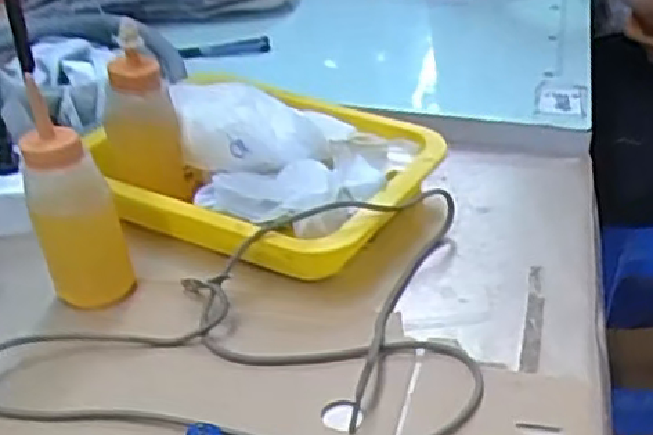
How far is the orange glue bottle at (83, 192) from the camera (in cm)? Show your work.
Endpoints: (25, 74), (103, 307)
Actual size ≈ 15.6 cm
Size in pixels = √((103 − 25)² + (307 − 74)²) = 246 px
Focal length ≈ 870 px
Depth = focal length × actual size / size in pixels = 870 × 15.6 / 246 = 55.2 cm
